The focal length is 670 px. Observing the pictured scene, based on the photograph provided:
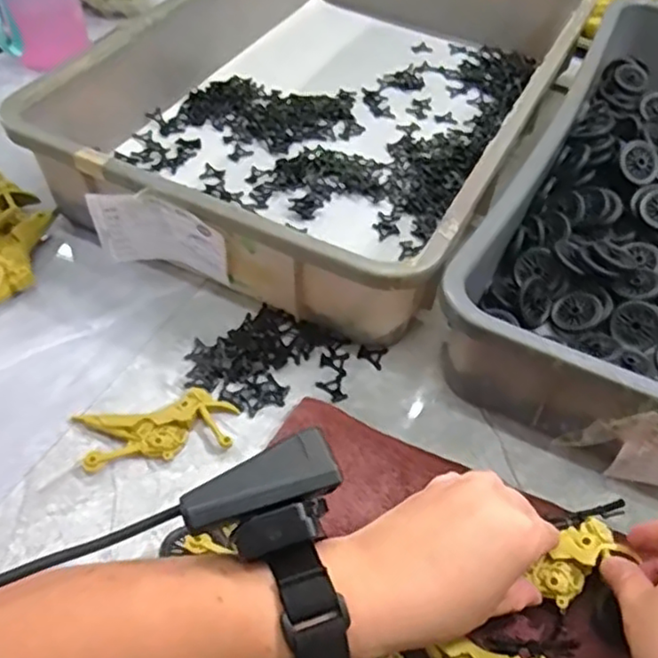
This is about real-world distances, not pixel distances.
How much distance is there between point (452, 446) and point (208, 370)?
0.591 feet

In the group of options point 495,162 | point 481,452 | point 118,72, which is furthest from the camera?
point 118,72

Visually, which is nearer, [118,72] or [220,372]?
[220,372]

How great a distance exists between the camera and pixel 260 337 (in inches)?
19.81

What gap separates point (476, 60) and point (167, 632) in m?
0.715

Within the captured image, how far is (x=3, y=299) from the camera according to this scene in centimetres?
51.9

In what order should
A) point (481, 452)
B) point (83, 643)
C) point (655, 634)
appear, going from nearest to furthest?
point (83, 643), point (655, 634), point (481, 452)

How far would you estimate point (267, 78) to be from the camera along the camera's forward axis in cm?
73.2

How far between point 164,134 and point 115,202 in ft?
0.676

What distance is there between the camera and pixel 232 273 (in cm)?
51.4

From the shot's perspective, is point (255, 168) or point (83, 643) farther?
point (255, 168)

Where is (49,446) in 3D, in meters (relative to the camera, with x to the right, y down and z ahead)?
(-0.184, 0.077, 0.448)

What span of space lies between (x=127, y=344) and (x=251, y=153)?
0.243 metres

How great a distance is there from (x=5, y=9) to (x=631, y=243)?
25.59 inches

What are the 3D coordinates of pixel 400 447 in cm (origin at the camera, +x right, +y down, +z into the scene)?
(4.9, 8.0, 44.8)

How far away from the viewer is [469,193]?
48.1 cm

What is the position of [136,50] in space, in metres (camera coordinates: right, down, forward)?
(-0.173, -0.251, 0.616)

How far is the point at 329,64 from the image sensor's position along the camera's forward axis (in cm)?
76.5

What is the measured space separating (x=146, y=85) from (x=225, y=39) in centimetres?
12.6

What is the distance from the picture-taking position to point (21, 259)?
0.528 metres

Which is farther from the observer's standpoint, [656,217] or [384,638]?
[656,217]

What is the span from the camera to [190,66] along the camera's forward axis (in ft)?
2.243

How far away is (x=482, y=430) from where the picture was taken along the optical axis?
46.2 cm
